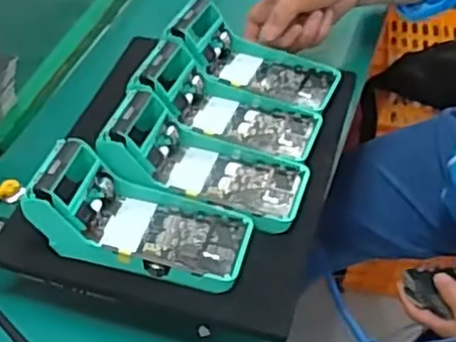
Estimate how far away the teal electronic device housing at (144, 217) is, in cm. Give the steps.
Edge pixels: (31, 179), (237, 276)
Actual span: about 18.3 cm
Apparent span = sqrt((237 - 31)^2 + (276 - 179)^2) = 228 px
Focal length: about 650 px
Distance from the camera = focal length * actual span / apparent span = 650 * 18.3 / 228 = 52.2 cm
